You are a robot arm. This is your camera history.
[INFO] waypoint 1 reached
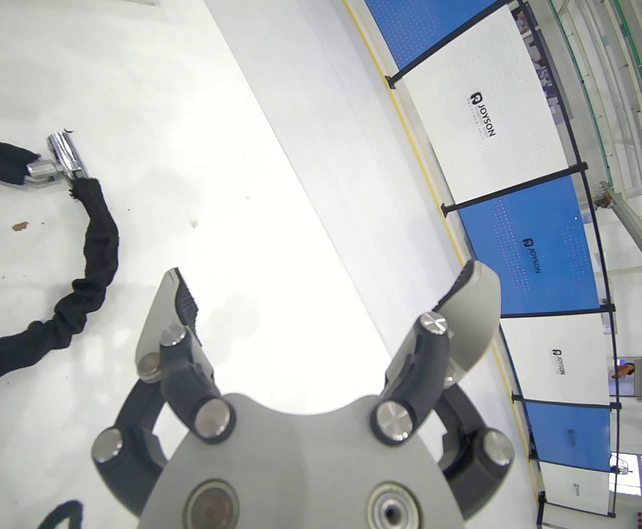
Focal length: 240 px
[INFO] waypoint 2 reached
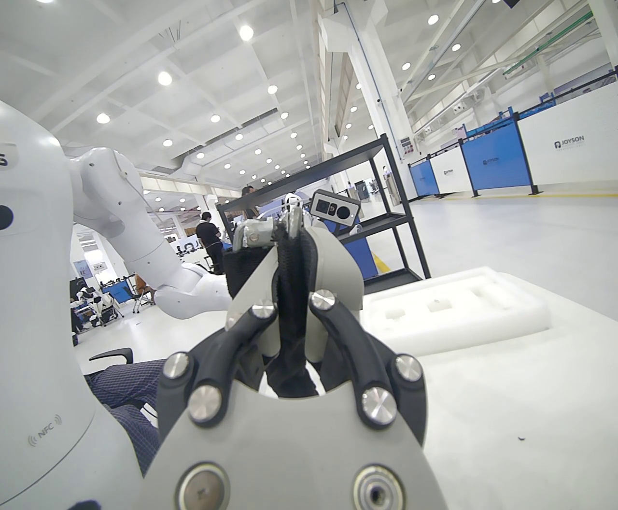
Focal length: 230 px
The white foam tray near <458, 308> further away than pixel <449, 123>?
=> No.
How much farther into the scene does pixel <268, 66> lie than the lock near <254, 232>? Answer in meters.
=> 4.334
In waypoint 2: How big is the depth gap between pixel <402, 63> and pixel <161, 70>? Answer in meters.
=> 1.337
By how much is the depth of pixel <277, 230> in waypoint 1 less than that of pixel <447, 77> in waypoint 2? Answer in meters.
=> 5.317
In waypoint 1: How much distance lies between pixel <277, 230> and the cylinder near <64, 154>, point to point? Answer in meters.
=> 0.220
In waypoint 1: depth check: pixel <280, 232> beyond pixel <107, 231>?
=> Yes.
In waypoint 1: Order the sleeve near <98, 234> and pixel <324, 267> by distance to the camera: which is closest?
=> sleeve near <98, 234>
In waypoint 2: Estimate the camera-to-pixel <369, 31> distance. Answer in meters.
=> 3.483
